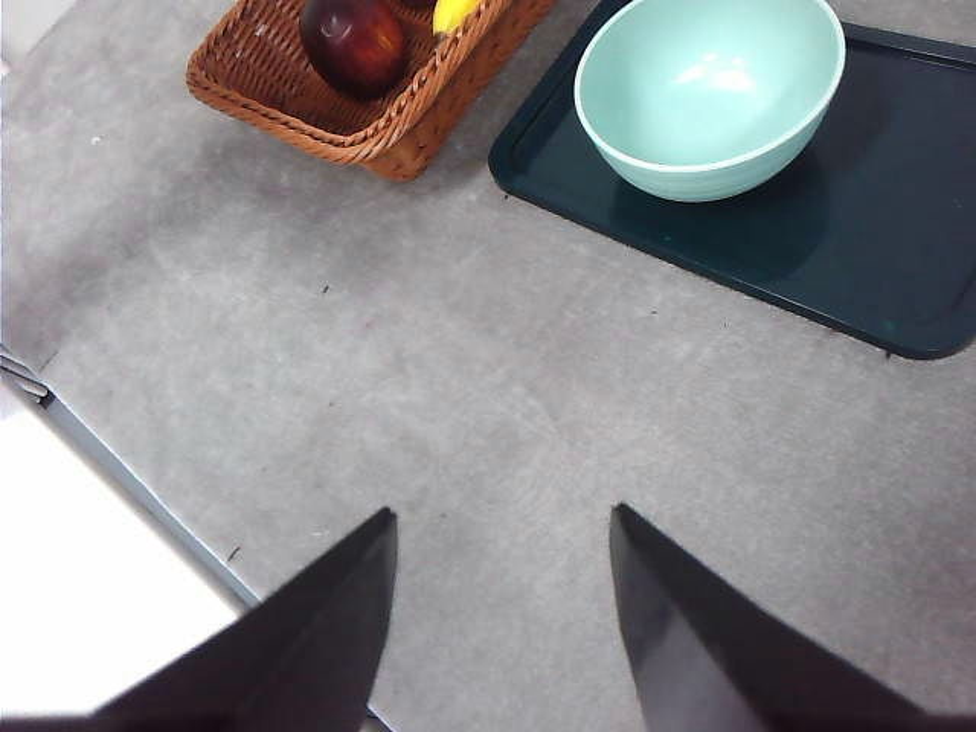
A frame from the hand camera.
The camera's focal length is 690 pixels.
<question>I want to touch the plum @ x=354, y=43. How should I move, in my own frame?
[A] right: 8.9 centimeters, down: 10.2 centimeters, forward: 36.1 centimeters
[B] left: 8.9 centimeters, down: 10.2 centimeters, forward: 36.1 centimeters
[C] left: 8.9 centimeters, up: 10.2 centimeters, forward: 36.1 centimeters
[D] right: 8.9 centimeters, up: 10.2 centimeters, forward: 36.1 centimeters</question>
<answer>[C] left: 8.9 centimeters, up: 10.2 centimeters, forward: 36.1 centimeters</answer>
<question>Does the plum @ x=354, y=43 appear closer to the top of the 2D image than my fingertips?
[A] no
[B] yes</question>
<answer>[B] yes</answer>
